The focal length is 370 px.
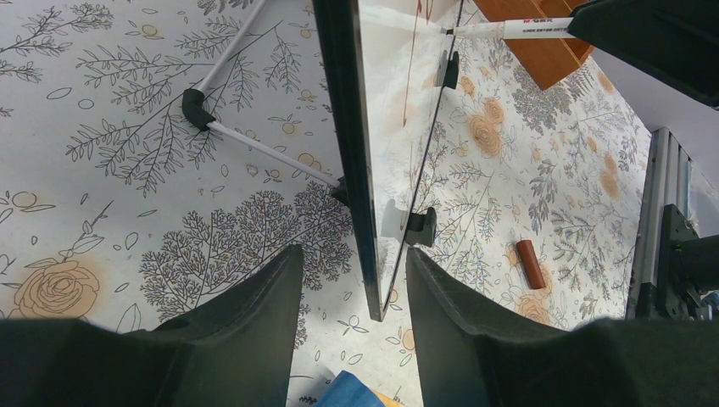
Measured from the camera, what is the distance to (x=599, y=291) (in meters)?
0.358

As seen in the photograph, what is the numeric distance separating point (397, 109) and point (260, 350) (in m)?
0.079

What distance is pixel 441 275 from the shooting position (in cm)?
10.9

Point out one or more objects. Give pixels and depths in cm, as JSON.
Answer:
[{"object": "marker", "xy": [517, 28], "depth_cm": 20.7}]

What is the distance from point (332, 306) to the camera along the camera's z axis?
0.212 metres

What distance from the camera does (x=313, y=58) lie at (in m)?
0.271

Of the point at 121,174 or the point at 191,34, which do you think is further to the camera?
the point at 191,34

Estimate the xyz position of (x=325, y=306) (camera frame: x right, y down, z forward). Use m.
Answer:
(-0.021, 0.057, 0.209)

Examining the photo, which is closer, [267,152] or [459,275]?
[267,152]

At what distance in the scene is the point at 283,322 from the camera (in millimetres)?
107

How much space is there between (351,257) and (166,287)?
0.104m

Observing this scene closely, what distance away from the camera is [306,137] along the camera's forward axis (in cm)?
24.3

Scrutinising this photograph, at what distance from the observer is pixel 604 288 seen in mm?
365

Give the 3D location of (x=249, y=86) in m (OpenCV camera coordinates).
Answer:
(-0.072, -0.078, 0.235)

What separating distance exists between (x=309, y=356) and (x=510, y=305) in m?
0.173

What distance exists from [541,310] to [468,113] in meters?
0.189

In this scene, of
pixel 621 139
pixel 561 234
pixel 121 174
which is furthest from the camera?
pixel 621 139

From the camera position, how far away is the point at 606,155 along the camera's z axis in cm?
48.1
